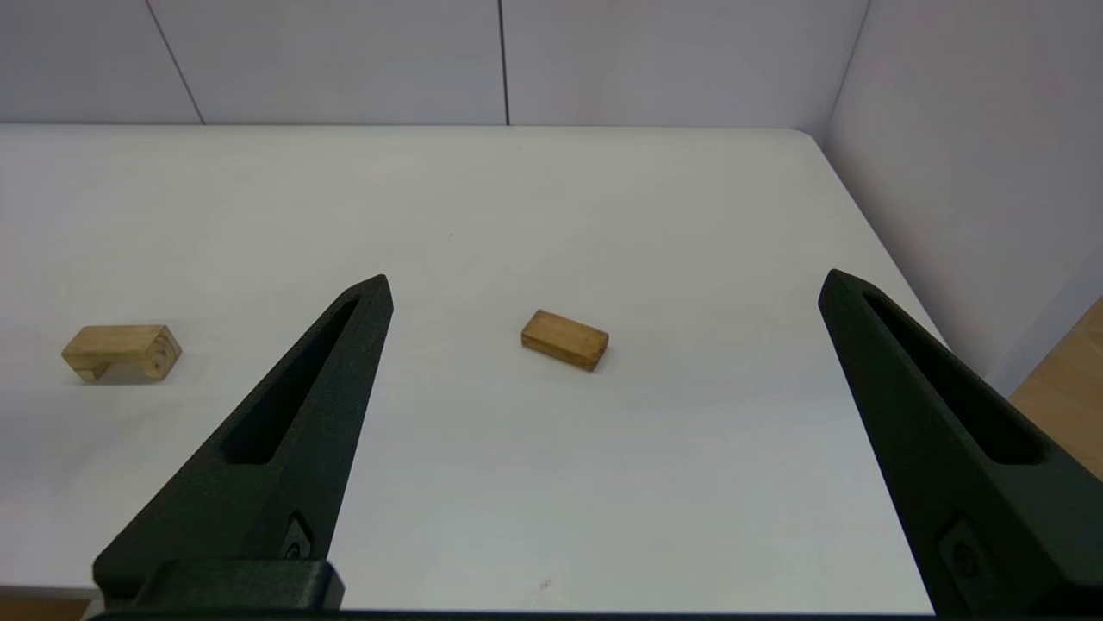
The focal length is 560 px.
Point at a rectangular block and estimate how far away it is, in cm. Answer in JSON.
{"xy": [564, 340], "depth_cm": 43.5}
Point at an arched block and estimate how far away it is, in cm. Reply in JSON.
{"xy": [120, 351], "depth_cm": 40.9}
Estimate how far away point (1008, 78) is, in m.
0.45
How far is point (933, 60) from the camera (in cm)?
54.4
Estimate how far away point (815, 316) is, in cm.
47.7
